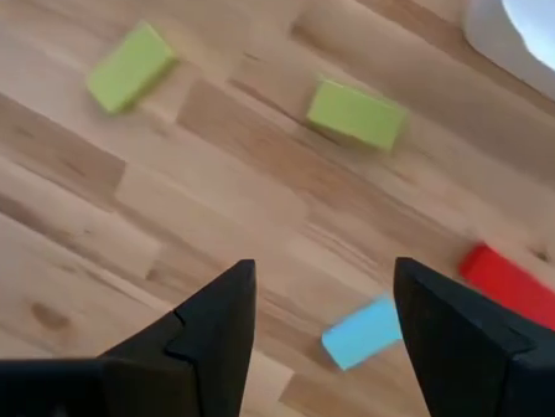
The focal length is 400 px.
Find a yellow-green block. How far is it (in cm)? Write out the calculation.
Location: (128, 73)
Opposite edges: (99, 101), (161, 39)
Size in pixels = √((161 - 99)² + (101 - 39)²) = 88 px
Actual size ≈ 6.2 cm
Depth = focal length · actual size / size in pixels = 400 · 6.2 / 88 = 28.2 cm
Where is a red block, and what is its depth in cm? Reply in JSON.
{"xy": [494, 274], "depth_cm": 29.2}
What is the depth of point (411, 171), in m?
0.294
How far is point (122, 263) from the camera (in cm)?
32.2
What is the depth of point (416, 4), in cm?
27.1
